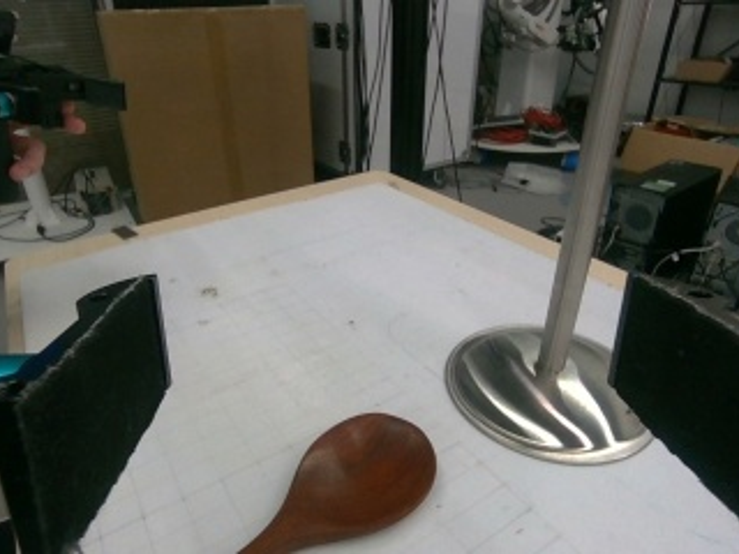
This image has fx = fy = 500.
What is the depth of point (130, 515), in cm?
29.1
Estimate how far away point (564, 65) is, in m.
3.293
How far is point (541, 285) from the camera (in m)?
0.498
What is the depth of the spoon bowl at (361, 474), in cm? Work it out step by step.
Physical size ≈ 10.3 cm
Opposite edges: (274, 519), (431, 441)
Size in pixels = √((431 - 274)² + (519 - 441)²) = 175 px
Depth = focal length × physical size / size in pixels = 500 × 10.3 / 175 = 29.4 cm
